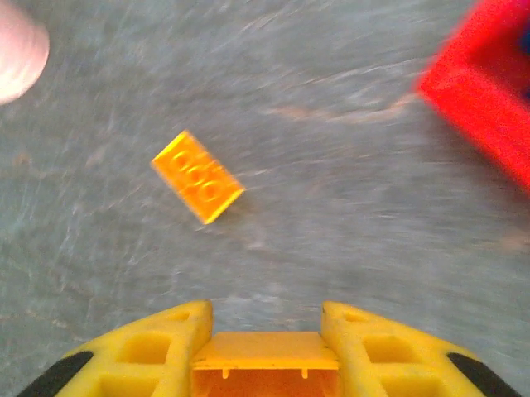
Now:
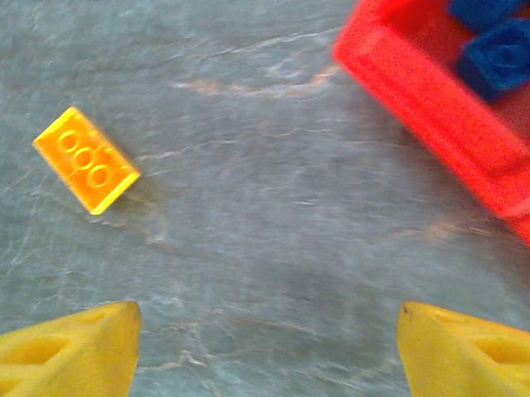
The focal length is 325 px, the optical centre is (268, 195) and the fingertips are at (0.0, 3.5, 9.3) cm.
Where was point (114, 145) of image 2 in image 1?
[221, 165]
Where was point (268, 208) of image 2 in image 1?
[354, 220]
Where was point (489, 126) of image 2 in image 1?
out of view
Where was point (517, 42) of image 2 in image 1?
out of view
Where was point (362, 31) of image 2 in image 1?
[447, 68]
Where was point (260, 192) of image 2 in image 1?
[346, 206]
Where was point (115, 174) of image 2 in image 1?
[223, 189]
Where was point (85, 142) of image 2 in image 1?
[196, 162]
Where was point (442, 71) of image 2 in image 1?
[519, 103]
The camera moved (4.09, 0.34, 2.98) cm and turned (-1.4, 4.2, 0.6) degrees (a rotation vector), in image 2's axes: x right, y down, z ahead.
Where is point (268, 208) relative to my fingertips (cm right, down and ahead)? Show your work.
Same point in image 1: (354, 220)
Lens distortion: small
Corrected for the turn = (354, 220) rotated by (1.4, -4.2, -0.6) degrees = (329, 211)
Disparity in x = 329 - 268 = 61 px
Pixels from centre = 329 - 268 = 61 px
Depth = (focal length × move right - pixels from centre × move ahead) / disparity = (325 × 4.09 - 61 × 2.98) / 61 = (1329.25 - 181.78) / 61 = 1147.47 / 61 = 18.8 cm
Right of the camera = (x - centre x) × depth / focal length = (268 - 268) × 18.8 / 325 = 0.0 cm
Down from the camera = (y - centre y) × depth / focal length = (208 - 195) × 18.8 / 325 = 0.8 cm
From the fingertips = (right, down, depth) - fingertips = (0.0, 0.8, 18.8) - (0.0, 3.5, 9.3) = (0.0, -2.7, 9.5) cm
Between the fingers? no
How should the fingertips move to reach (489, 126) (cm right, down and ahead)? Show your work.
Same point in image 1: out of view, so can't triangulate
Depth ≈ 13.7 cm
Right of the camera ≈ 9.5 cm
Down from the camera ≈ -2.9 cm
From the fingertips = (right, down, depth) - fingertips = (9.5, -2.9, 13.7) - (0.0, 3.5, 9.3) = (9.5, -6.4, 4.4) cm
Between the fingers? no
